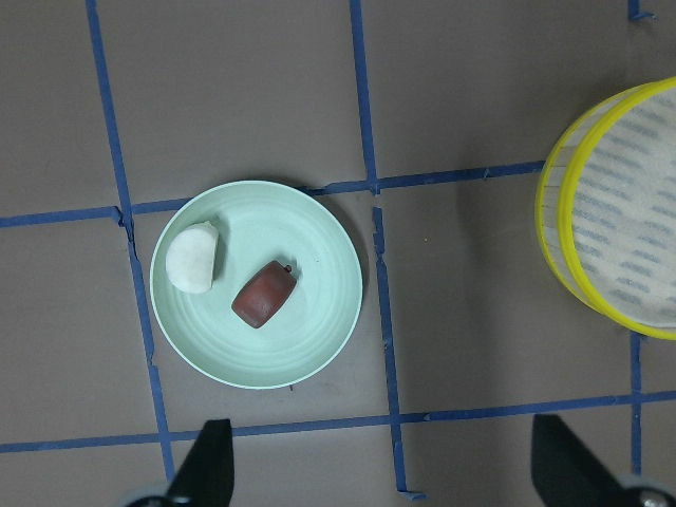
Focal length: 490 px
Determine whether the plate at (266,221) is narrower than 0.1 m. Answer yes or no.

No.

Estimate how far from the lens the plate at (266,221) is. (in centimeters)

47.9 cm.

